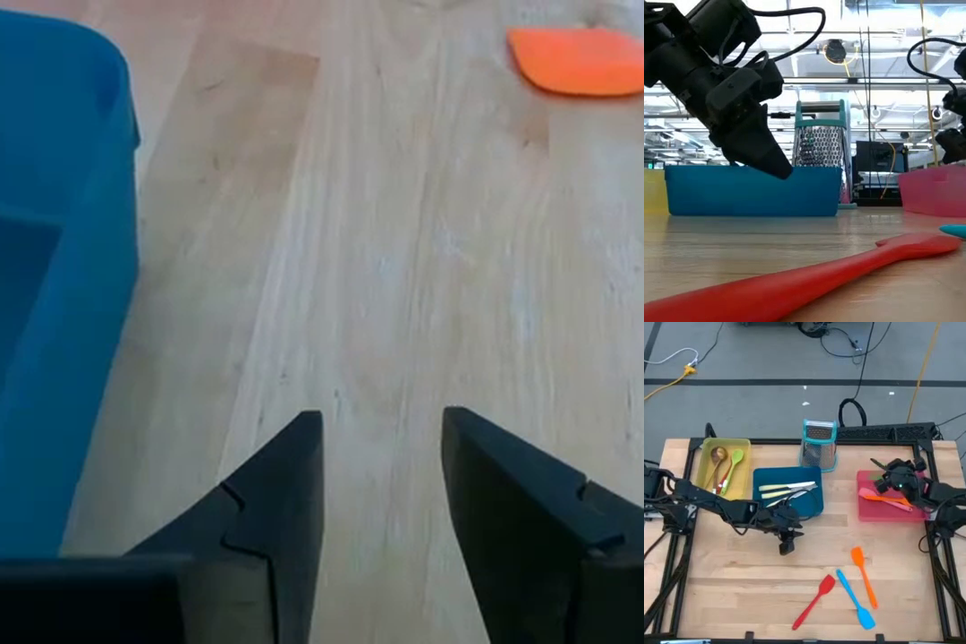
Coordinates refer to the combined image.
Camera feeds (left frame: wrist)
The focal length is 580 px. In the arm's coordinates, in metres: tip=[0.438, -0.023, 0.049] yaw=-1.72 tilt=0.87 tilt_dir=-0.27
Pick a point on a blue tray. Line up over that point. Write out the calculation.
Blue tray: at (88, 269)
Spot straight below the gripper: (333, 495)
Offset right in the picture ≈ -0.061 m
Offset up in the picture ≈ 0.033 m
Picture right, in the arm's axes = (cos(yaw), sin(yaw)) = (cos(-1.72), sin(-1.72)) = (-0.149, -0.989)
Picture up, in the arm's axes = (-sin(yaw), cos(yaw)) = (0.989, -0.149)
Move = offset right × picture right + offset up × picture up = -0.061 × (-0.149, -0.989) + 0.033 × (0.989, -0.149) = (0.042, 0.055) m
Target = tip + move = (0.438, -0.023) + (0.042, 0.055) = (0.480, 0.032) m
Length of the move = √(0.042² + 0.055²) = 0.069 m
Lined up before the move (within 0.02 m)? 0.069 ≥ 0.02, so no
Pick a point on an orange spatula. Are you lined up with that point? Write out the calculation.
Orange spatula: at (643, 64)
Spot straight below the gripper: (333, 495)
Offset right in the picture ≈ 0.130 m
Offset up in the picture ≈ 0.179 m
Picture right, in the arm's axes = (cos(yaw), sin(yaw)) = (cos(-1.72), sin(-1.72)) = (-0.149, -0.989)
Picture up, in the arm's axes = (-sin(yaw), cos(yaw)) = (0.989, -0.149)
Move = offset right × picture right + offset up × picture up = 0.130 × (-0.149, -0.989) + 0.179 × (0.989, -0.149) = (0.158, -0.155) m
Target = tip + move = (0.438, -0.023) + (0.158, -0.155) = (0.596, -0.178) m
Length of the move = √(0.158² + (-0.155)²) = 0.221 m
Lined up (within 0.02 m)? 0.221 ≥ 0.02, so no
